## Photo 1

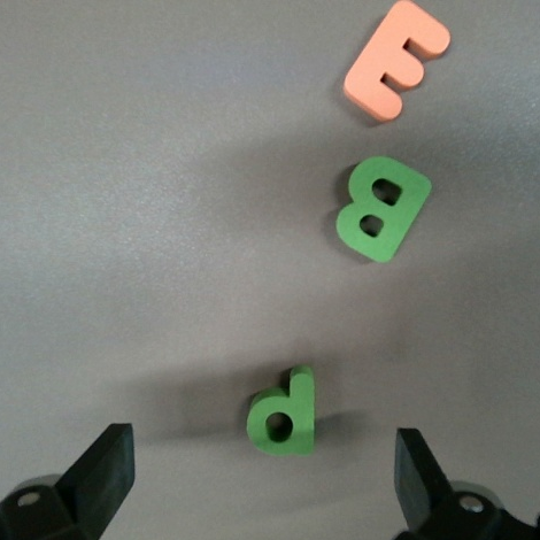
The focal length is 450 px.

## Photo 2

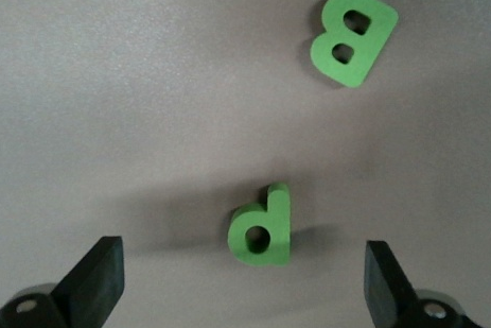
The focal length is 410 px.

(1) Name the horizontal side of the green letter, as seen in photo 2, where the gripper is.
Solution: left
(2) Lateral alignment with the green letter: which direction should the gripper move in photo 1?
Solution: right
